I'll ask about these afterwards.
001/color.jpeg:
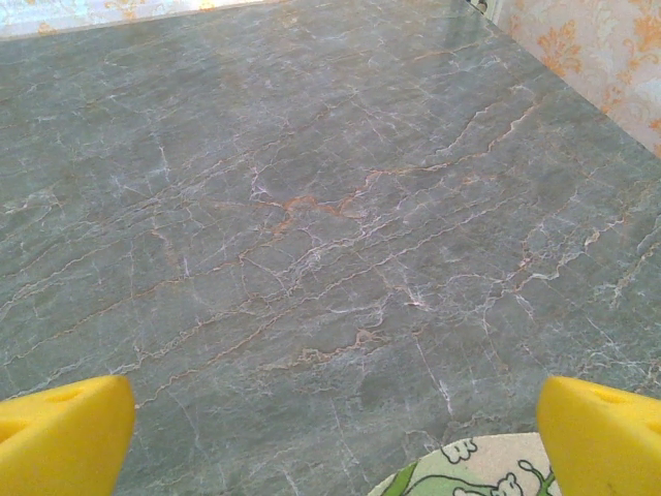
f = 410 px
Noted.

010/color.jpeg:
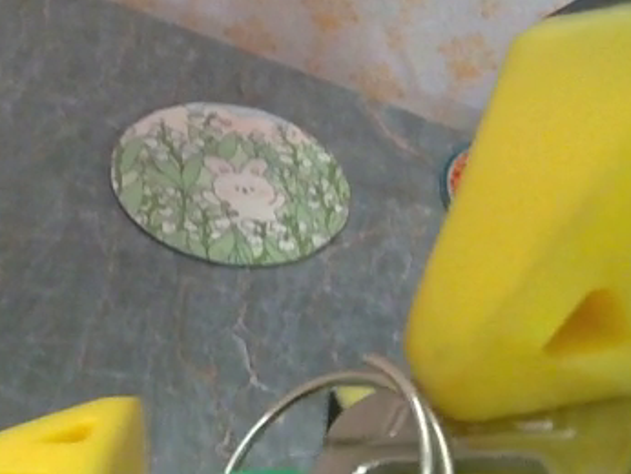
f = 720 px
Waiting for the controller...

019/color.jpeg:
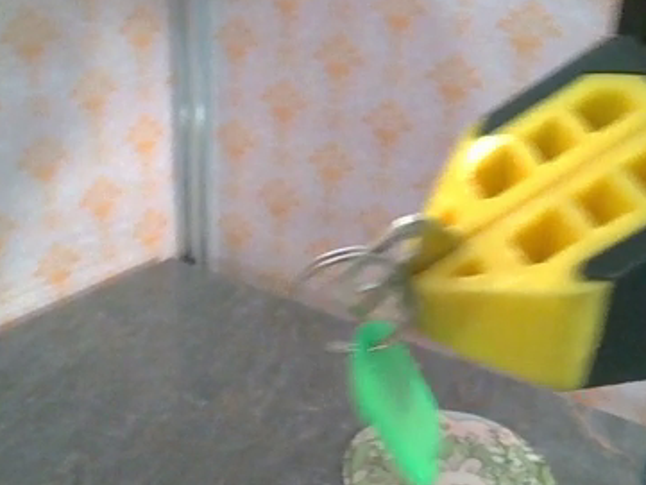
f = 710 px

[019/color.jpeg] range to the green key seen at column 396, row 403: 145 mm.
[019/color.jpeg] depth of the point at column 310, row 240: 912 mm.
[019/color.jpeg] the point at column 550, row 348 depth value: 129 mm.
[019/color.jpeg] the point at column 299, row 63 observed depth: 840 mm.
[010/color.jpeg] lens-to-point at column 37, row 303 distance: 417 mm.
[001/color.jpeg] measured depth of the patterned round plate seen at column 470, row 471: 131 mm.
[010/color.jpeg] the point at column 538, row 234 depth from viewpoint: 55 mm.
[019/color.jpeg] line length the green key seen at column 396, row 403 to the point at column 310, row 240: 769 mm.
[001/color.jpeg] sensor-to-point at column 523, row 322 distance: 167 mm.
